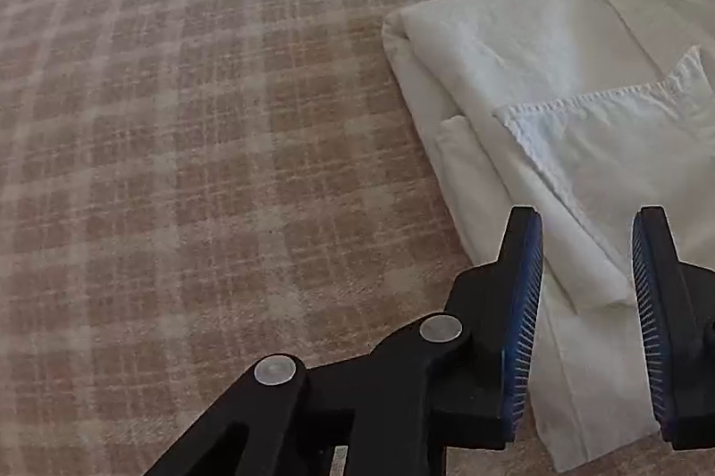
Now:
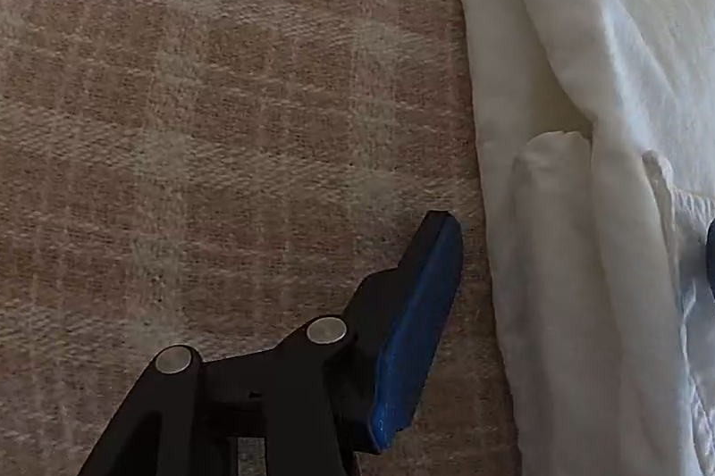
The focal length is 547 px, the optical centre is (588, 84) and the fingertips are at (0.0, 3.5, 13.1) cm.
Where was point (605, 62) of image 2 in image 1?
[470, 88]
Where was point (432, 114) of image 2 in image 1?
[400, 150]
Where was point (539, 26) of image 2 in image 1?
[441, 80]
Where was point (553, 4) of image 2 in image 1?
[436, 64]
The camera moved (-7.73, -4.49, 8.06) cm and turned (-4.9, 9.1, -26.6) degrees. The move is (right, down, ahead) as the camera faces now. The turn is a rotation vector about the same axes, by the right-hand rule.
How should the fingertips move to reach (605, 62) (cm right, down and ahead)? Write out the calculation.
In image 1: (470, 88)
Lens distortion: small
Without the rotation = (470, 88) rotated by (4.9, -9.1, 26.6) degrees = (399, -35)
Disparity in x = 399 − 605 = -206 px
Pixels from centre = 399 − 588 = -189 px
Depth = (focal length × move right − pixels from centre × move ahead) / disparity = (547 × (-7.73) − (-189) × 8.06) / (-206) = (-4228.31 − (-1523.34)) / (-206) = -2704.97 / (-206) = 13.1 cm
Right of the camera = (x − centre x) × depth / focal length = (605 − 588) × 13.1 / 547 = 0.4 cm
Down from the camera = (y − centre y) × depth / focal length = (62 − 84) × 13.1 / 547 = -0.5 cm
From the fingertips = (right, down, depth) − fingertips = (0.4, -0.5, 13.1) − (0.0, 3.5, 13.1) = (0.4, -4.0, 0.0) cm
If I closed now, would that point be between the fingertips? no
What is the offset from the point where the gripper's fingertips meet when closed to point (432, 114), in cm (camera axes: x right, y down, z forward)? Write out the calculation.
In image 1: (400, 150)
Lens distortion: too large to triangulate
Estimated depth ≈ 13.1 cm
Right of the camera ≈ -3.9 cm
Down from the camera ≈ 0.7 cm
From the fingertips = (right, down, depth) − fingertips = (-3.9, 0.7, 13.1) − (0.0, 3.5, 13.1) = (-3.9, -2.8, 0.0) cm
If I closed now, would that point be between the fingertips? no
